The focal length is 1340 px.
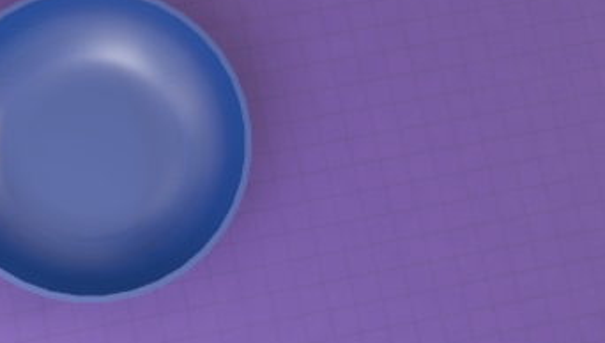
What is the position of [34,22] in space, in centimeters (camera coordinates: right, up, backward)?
(-12.7, 7.1, -62.5)

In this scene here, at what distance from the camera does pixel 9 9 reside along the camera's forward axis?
613mm

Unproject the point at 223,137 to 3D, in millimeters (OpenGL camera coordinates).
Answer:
(-38, 16, -635)

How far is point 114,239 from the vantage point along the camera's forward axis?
633mm

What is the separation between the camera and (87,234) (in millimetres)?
634

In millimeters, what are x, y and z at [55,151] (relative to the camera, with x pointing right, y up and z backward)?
(-118, 10, -637)

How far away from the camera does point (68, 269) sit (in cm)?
61.8

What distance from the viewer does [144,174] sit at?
64.2cm

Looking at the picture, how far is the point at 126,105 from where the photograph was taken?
0.65 meters

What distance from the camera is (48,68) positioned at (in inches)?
25.16

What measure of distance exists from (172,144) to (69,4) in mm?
84

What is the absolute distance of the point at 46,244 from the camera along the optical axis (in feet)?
2.05

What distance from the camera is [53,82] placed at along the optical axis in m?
0.64
